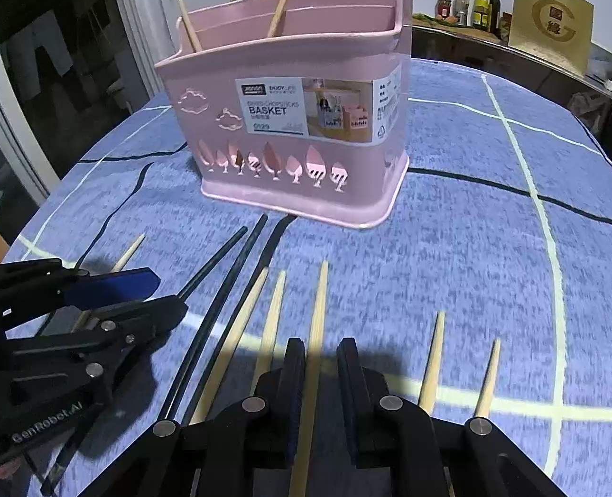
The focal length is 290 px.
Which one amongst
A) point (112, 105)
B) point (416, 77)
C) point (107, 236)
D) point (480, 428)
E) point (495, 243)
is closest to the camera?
point (480, 428)

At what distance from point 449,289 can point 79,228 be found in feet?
1.028

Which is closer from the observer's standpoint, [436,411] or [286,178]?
[436,411]

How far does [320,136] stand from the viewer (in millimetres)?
139

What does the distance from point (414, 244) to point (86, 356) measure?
16.9cm

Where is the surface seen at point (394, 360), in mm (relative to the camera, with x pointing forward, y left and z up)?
(116, -38, -48)

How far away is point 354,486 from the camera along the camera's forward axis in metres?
0.084

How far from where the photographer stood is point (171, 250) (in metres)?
0.181

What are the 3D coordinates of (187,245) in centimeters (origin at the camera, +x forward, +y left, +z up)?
(18.1, 7.8, 0.3)

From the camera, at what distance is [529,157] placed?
0.665 ft

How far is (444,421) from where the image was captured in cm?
6.5

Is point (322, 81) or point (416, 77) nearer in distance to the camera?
point (322, 81)

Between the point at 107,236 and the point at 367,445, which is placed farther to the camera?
the point at 107,236

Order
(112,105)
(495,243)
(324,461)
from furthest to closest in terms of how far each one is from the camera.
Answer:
(112,105) > (495,243) > (324,461)

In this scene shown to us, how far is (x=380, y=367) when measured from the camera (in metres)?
0.115

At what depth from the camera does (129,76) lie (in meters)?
1.346

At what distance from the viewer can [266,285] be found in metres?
0.152

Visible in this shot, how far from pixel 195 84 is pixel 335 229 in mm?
121

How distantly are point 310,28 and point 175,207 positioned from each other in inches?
6.14

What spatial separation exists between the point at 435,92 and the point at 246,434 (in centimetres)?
38.3

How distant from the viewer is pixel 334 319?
0.438 feet

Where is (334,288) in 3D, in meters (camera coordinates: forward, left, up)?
(0.144, -0.014, -0.020)

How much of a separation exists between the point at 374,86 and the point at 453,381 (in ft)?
0.432
